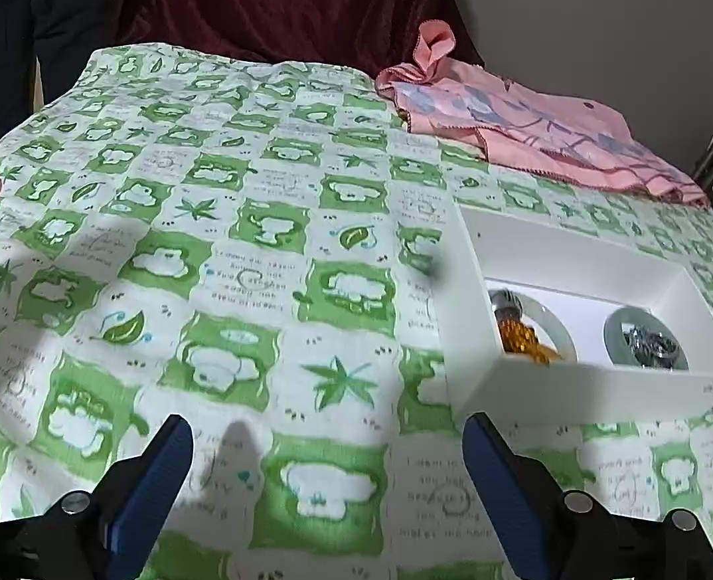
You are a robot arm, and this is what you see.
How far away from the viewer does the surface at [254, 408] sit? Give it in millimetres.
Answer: 146
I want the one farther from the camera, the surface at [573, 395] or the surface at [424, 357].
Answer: surface at [424, 357]
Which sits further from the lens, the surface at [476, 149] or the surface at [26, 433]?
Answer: surface at [476, 149]
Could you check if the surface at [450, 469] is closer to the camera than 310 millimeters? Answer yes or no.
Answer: yes
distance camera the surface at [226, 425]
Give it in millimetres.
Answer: 138
